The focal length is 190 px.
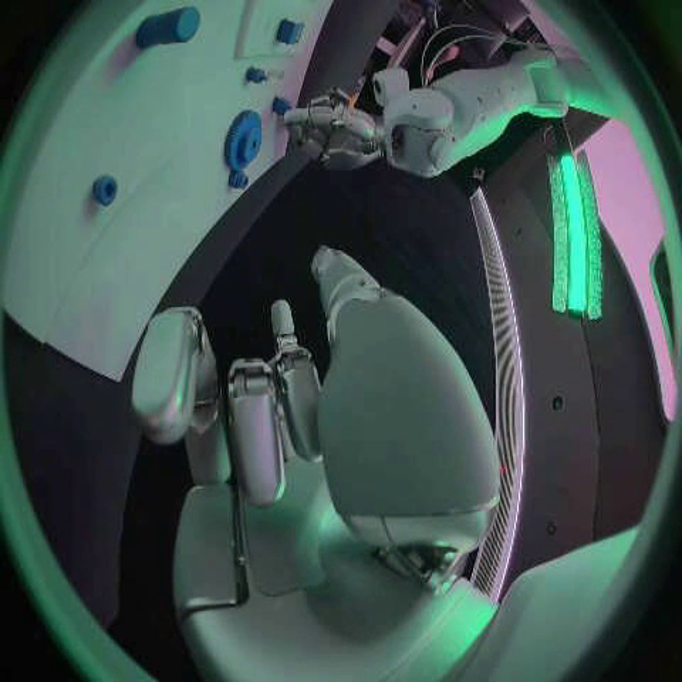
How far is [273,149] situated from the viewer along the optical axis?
250 mm

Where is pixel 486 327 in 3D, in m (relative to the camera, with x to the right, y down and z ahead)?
(1.150, -0.079, 1.189)

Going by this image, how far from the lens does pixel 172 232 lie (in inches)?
5.46

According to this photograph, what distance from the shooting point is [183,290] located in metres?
0.208

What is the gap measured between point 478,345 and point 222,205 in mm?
1419

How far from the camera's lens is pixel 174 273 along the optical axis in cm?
16.9

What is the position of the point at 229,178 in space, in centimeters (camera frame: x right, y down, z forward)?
(-13.5, -16.4, 18.6)

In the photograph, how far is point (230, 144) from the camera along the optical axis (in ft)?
0.472

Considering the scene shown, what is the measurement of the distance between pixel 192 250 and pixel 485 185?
3081mm

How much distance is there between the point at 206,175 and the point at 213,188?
0.93 inches

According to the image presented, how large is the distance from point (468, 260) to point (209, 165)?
1.759m

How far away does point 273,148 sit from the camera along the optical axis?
24.7cm

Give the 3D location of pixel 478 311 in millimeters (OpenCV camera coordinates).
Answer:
(1052, -169, 1178)

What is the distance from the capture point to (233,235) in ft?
0.947

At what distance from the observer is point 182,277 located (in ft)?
0.628

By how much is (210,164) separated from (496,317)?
1.815 m

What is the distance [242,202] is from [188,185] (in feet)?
0.473

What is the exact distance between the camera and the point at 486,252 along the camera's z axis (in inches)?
59.13
